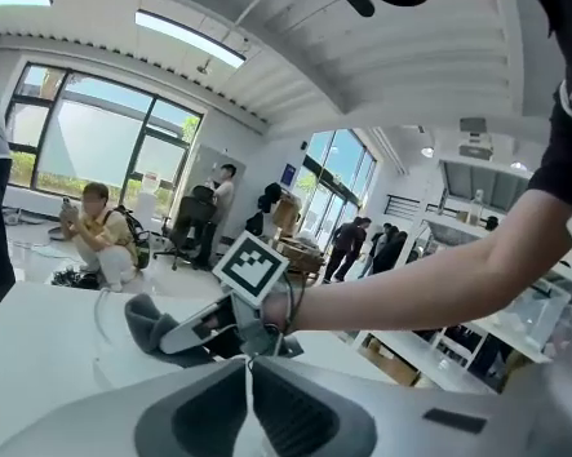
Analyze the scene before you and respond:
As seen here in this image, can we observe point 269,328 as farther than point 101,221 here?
No

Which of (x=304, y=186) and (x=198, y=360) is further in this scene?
(x=304, y=186)

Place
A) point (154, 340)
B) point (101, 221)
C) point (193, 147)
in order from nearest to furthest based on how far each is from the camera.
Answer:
point (154, 340) < point (101, 221) < point (193, 147)

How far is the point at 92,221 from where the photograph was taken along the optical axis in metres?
1.102

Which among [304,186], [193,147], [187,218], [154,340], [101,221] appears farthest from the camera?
[304,186]

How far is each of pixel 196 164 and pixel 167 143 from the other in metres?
0.892

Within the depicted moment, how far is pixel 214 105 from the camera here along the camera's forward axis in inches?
118.19

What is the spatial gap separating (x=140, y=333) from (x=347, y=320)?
264 mm

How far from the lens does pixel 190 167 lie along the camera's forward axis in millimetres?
2756

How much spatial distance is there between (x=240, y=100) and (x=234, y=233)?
2.454 metres

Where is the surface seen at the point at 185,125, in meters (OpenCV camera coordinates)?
(-1.712, -1.919, 3.085)

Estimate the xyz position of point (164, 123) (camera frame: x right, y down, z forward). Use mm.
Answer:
(-2005, -1933, 2862)

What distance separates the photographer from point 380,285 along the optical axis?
0.231 meters

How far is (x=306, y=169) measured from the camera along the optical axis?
14.903 feet

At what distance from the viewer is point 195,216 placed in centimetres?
224.8

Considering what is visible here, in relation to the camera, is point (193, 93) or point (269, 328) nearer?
point (269, 328)

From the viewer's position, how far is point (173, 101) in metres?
2.838

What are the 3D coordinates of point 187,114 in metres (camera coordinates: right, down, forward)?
(-1.658, -2.137, 3.064)

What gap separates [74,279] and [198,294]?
1226mm

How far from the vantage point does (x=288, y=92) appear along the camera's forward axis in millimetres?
2634

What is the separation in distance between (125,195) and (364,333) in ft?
12.486

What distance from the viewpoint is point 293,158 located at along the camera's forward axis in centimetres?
426.2

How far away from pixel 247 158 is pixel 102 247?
300.4 centimetres
